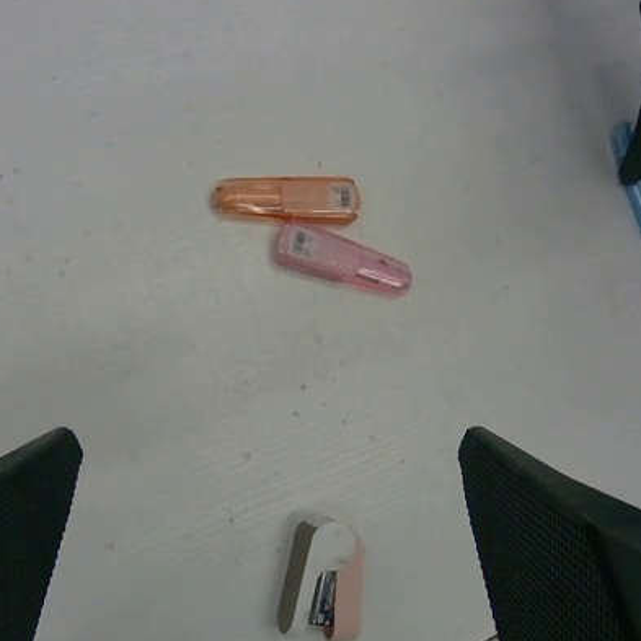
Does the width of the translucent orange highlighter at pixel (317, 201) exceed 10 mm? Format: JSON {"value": true}
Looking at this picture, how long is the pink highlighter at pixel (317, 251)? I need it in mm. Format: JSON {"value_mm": 84}
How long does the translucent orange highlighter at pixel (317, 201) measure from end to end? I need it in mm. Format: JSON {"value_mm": 85}
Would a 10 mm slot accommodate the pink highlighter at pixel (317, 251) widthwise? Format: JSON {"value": false}
